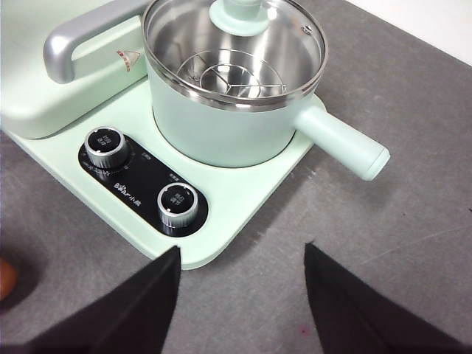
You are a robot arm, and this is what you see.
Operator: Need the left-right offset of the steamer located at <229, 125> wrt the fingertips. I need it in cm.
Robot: Left: 1.0 cm.
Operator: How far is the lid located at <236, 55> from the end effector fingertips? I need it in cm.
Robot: 27.2 cm.
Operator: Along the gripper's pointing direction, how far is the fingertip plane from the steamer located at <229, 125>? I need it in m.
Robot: 0.157 m.
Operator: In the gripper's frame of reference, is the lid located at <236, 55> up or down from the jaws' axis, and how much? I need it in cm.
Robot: Up: 6.3 cm.
